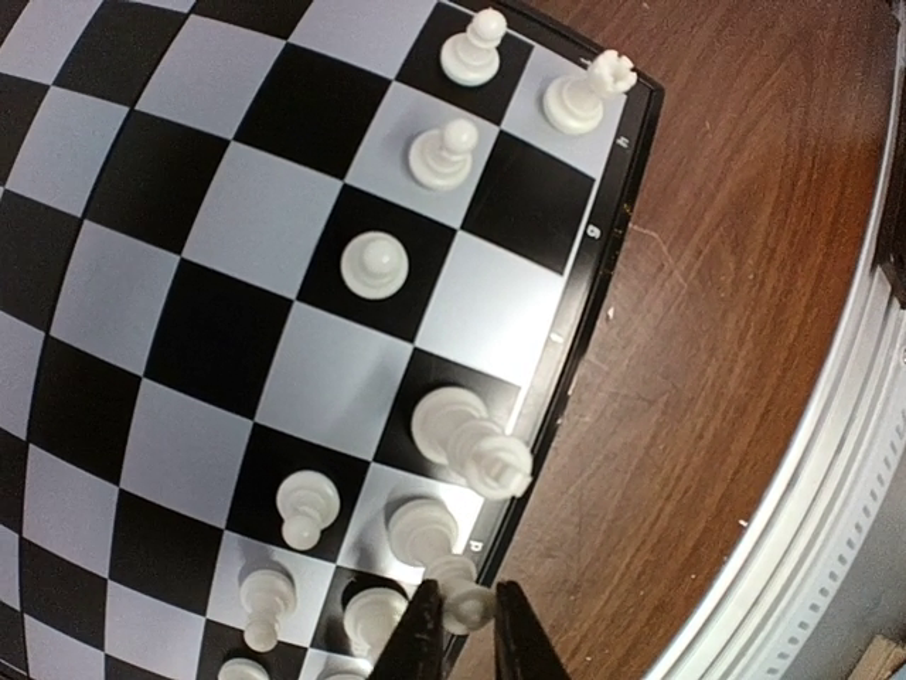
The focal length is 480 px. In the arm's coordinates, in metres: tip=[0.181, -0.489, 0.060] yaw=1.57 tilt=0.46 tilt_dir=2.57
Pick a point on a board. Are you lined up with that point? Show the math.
Board: at (200, 149)
Going straight down, the gripper lands at: (470, 600)
Offset right in the picture ≈ -0.063 m
Offset up in the picture ≈ 0.104 m
Picture right, in the arm's axes = (cos(yaw), sin(yaw)) = (cos(1.57), sin(1.57)) = (0.001, 1.000)
Picture up, in the arm's axes = (-sin(yaw), cos(yaw)) = (-1.000, 0.001)
Move = offset right * picture right + offset up * picture up = -0.063 * (0.001, 1.000) + 0.104 * (-1.000, 0.001) = (-0.104, -0.063) m
Goal = tip + move = (0.181, -0.489) + (-0.104, -0.063) = (0.077, -0.552) m
Length of the move = sqrt((-0.104)^2 + (-0.063)^2) = 0.122 m
Lined up (within 0.02 m)? 0.122 >= 0.02, so no
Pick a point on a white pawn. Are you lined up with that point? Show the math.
White pawn: at (470, 60)
Going straight down, the gripper lands at: (470, 600)
Offset right in the picture ≈ 0.005 m
Offset up in the picture ≈ 0.130 m
Picture right, in the arm's axes = (cos(yaw), sin(yaw)) = (cos(1.57), sin(1.57)) = (0.001, 1.000)
Picture up, in the arm's axes = (-sin(yaw), cos(yaw)) = (-1.000, 0.001)
Move = offset right * picture right + offset up * picture up = 0.005 * (0.001, 1.000) + 0.130 * (-1.000, 0.001) = (-0.130, 0.005) m
Goal = tip + move = (0.181, -0.489) + (-0.130, 0.005) = (0.051, -0.484) m
Length of the move = sqrt((-0.130)^2 + 0.005^2) = 0.130 m
Lined up (within 0.02 m)? 0.130 >= 0.02, so no
